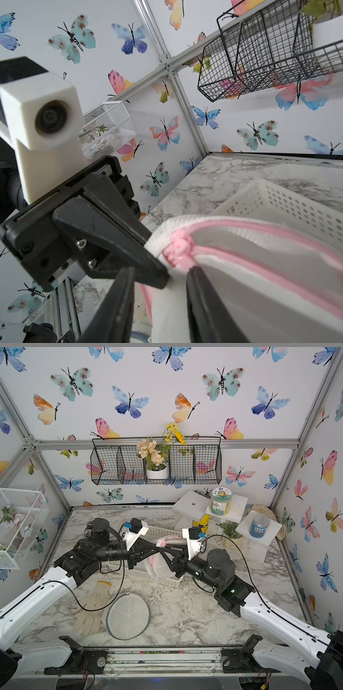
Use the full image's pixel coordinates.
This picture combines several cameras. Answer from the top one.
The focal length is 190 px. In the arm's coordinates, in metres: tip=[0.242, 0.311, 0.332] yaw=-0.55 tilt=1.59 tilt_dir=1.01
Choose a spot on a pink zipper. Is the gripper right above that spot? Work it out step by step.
Pink zipper: at (179, 246)
Going straight down, the gripper lands at: (172, 302)
Error right in the picture ~ 0.015 m
Error up in the picture ~ 0.010 m
Picture right, in the arm's axes = (cos(yaw), sin(yaw)) = (cos(-0.55), sin(-0.55)) = (0.853, -0.523)
Picture up, in the arm's axes = (-sin(yaw), cos(yaw)) = (0.523, 0.853)
Move = error right * picture right + error up * picture up = 0.015 * (0.853, -0.523) + 0.010 * (0.523, 0.853) = (0.018, 0.001) m
Target = tip + move = (0.242, 0.311) + (0.018, 0.001) = (0.260, 0.312) m
Distance to move = sqrt(0.018**2 + 0.001**2) = 0.018 m
Lined up (within 0.02 m)? 0.018 < 0.02, so yes
